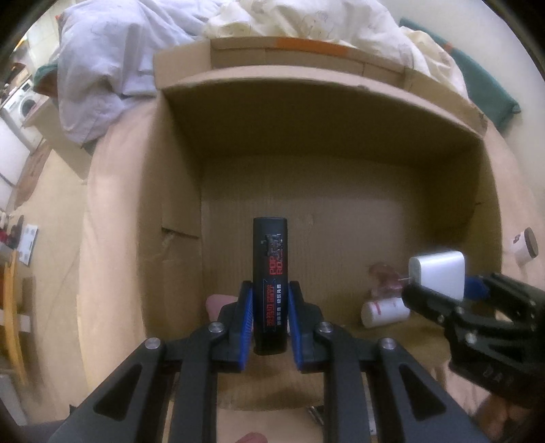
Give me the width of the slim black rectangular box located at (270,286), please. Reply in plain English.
A grasp on the slim black rectangular box located at (270,286) requires a jaw opening of about 0.019m.
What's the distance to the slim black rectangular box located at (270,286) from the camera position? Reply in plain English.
The camera depth at the slim black rectangular box located at (270,286) is 0.104m.
